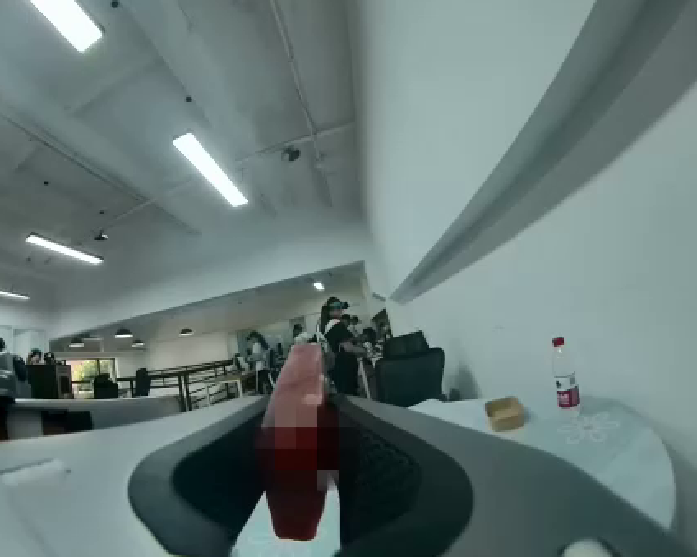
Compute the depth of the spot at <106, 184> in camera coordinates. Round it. 90 in
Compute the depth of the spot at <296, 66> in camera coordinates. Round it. 63 in
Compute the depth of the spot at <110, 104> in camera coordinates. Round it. 55 in
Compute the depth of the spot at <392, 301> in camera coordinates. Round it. 143 in
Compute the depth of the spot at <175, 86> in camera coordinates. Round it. 62 in
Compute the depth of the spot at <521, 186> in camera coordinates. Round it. 31 in
